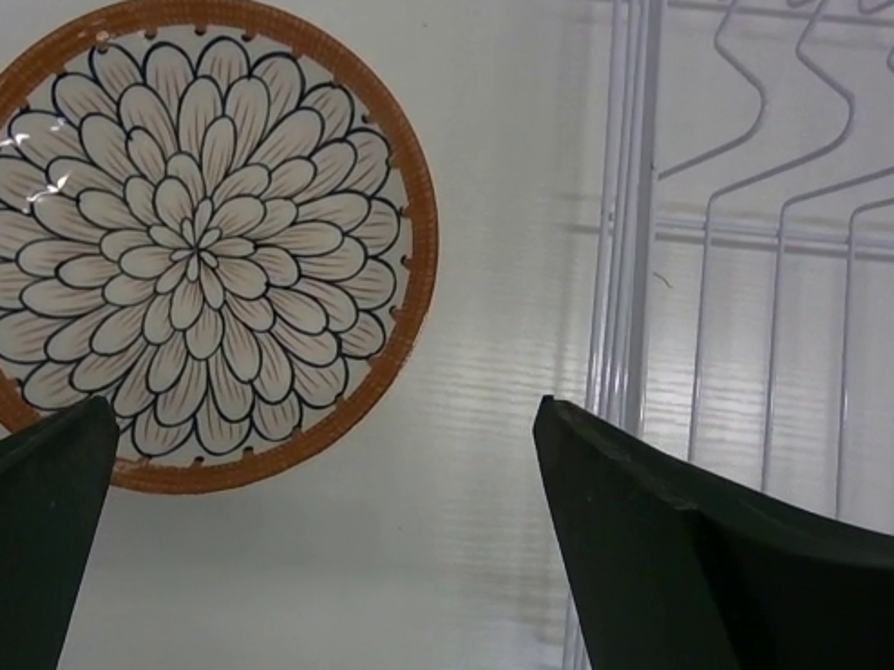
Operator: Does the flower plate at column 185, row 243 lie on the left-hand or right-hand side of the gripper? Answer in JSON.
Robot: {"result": "left"}
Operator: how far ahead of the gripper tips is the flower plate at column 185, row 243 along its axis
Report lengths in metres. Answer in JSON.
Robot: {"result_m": 0.146}
